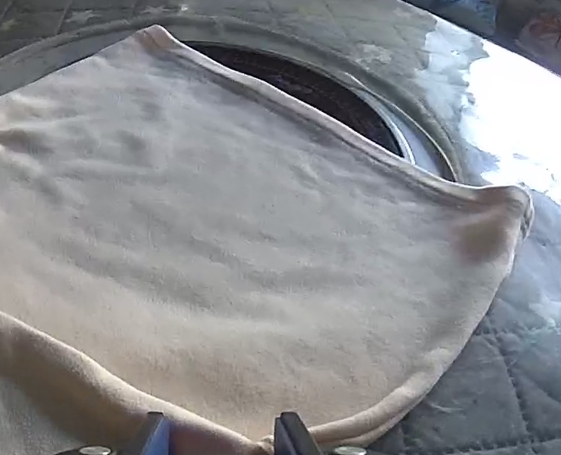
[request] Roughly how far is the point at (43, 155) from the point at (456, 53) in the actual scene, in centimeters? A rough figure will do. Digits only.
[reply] 36
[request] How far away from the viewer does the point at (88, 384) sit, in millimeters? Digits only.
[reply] 162
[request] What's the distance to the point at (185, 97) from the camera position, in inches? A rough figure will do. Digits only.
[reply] 13
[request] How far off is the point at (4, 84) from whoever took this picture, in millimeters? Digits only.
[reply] 328
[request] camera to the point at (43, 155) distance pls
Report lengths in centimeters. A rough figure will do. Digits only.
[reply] 27
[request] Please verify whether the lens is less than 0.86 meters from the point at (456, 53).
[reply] Yep.
